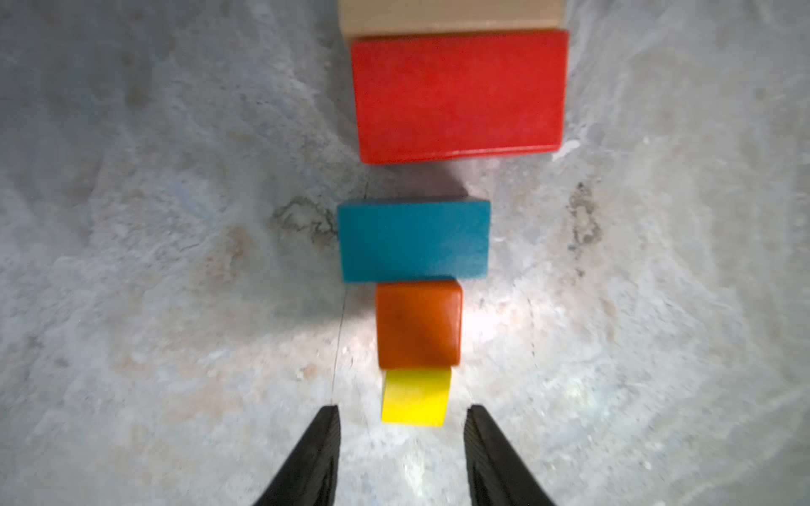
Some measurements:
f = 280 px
In this gripper-camera view, which is closer to the fingertips: the teal cuboid at pixel (414,239) or the yellow cube at pixel (416,397)?
(A) the yellow cube (B) the teal cuboid
(A)
Which is the farther of the orange cube at pixel (418,323) and the red cuboid at pixel (458,93) from the gripper's fingertips?
(A) the red cuboid (B) the orange cube
(A)
